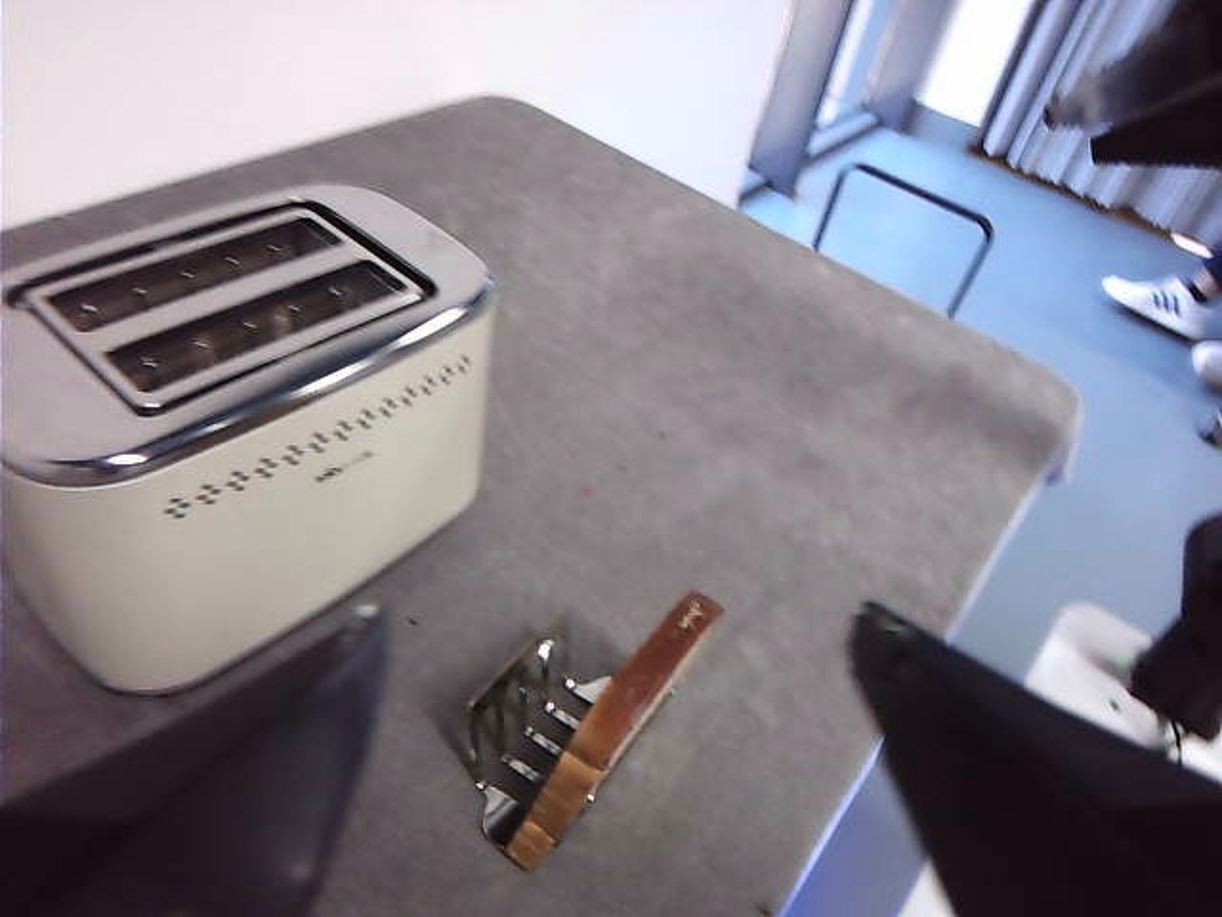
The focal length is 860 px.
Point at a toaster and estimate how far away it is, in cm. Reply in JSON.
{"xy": [251, 480], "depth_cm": 38.6}
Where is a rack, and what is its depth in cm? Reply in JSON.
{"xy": [520, 734], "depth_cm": 47.7}
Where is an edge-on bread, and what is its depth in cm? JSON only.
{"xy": [640, 690], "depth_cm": 35.2}
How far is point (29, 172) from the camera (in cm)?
72.5
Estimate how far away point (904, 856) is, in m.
0.472
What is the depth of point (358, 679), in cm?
11.6
